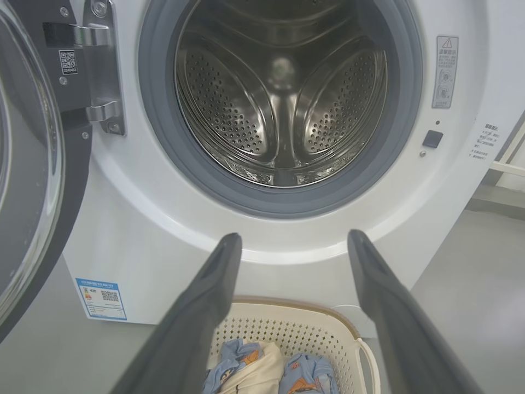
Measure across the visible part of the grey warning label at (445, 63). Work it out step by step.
True size ≈ 8.2 cm
Opposite edges: (443, 107), (447, 36)
Apparent size = sqrt((447 - 443)^2 + (107 - 36)^2) = 71 px
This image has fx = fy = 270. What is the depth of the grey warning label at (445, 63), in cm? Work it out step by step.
Depth = focal length * true size / apparent size = 270 * 8.2 / 71 = 31.2 cm
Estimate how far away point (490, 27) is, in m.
0.283
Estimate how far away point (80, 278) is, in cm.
43.3
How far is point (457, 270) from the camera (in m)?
0.936
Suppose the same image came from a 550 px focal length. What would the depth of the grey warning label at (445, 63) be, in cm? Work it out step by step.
Depth = focal length * true size / apparent size = 550 * 8.2 / 71 = 63.5 cm
